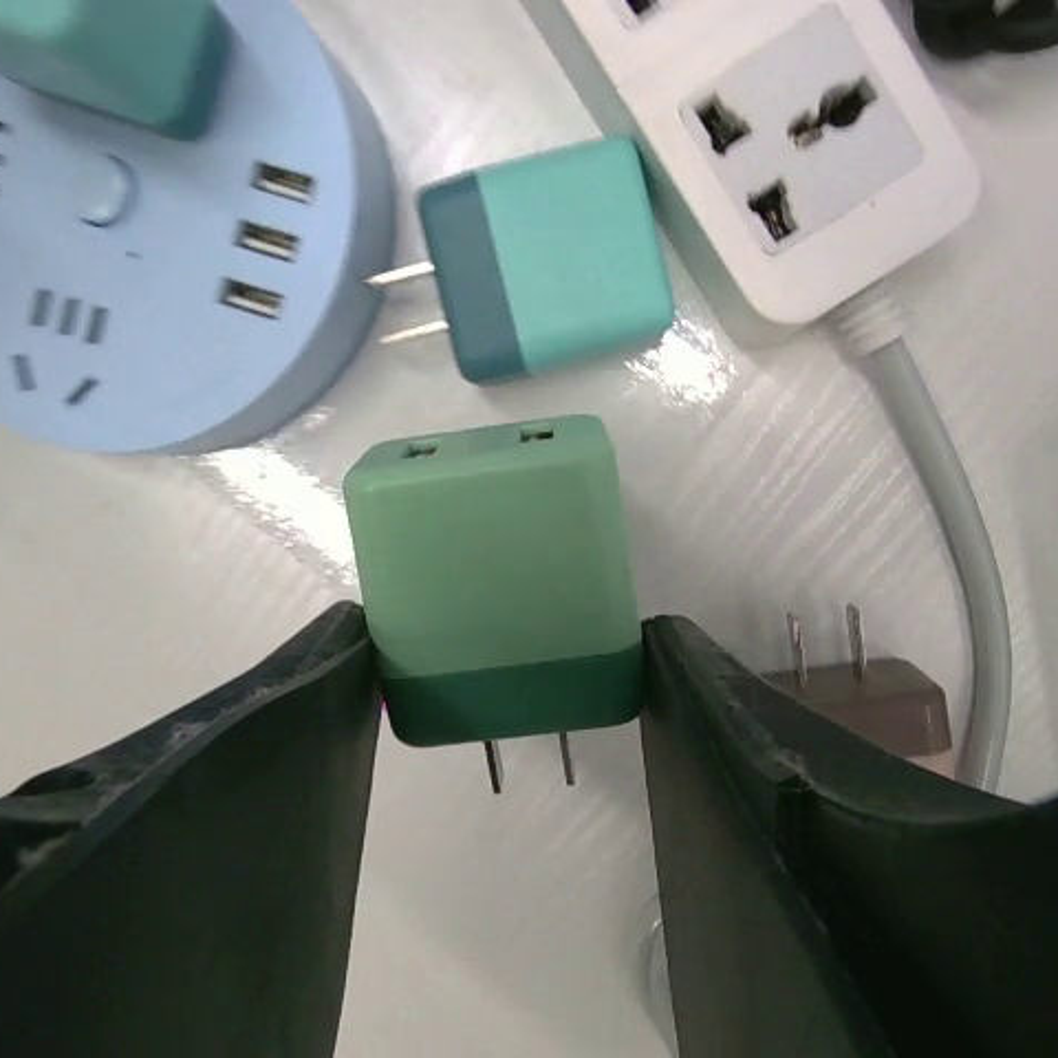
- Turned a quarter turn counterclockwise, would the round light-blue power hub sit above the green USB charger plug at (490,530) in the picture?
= no
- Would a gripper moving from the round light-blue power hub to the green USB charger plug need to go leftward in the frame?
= no
